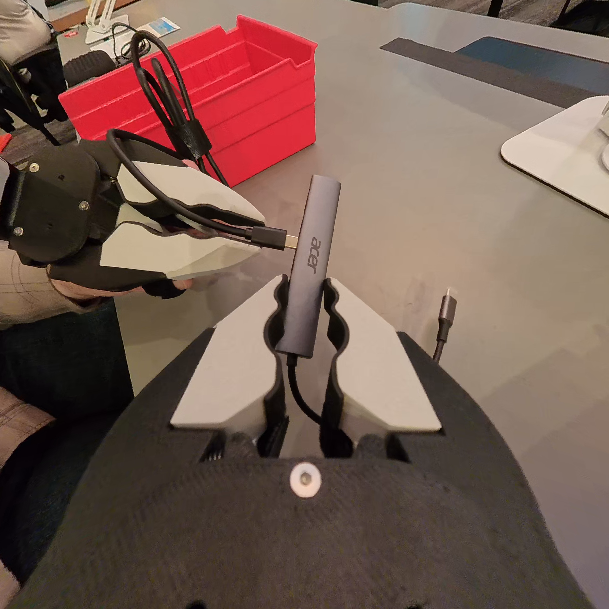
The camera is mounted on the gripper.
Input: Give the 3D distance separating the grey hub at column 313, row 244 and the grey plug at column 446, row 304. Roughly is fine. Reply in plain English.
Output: The 3D distance between the grey hub at column 313, row 244 and the grey plug at column 446, row 304 comes to 122 millimeters.
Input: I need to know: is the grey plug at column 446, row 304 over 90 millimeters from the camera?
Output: Yep.
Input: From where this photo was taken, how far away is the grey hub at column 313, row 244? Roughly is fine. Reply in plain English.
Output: The camera's distance to the grey hub at column 313, row 244 comes out to 155 millimeters.
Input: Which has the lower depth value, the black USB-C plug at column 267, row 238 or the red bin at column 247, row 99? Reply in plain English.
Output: For the black USB-C plug at column 267, row 238 versus the red bin at column 247, row 99, closer to the camera is the black USB-C plug.
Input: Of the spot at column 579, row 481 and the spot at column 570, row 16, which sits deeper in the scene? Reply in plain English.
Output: Of the spot at column 579, row 481 and the spot at column 570, row 16, the more distant from the viewpoint is the spot at column 570, row 16.
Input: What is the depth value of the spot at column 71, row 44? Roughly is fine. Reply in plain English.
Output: The camera depth at the spot at column 71, row 44 is 959 millimeters.
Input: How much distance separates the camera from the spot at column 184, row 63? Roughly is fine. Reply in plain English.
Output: The estimated depth of the spot at column 184, row 63 from the camera is 380 millimeters.
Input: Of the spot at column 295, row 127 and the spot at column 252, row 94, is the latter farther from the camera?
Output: Nope.
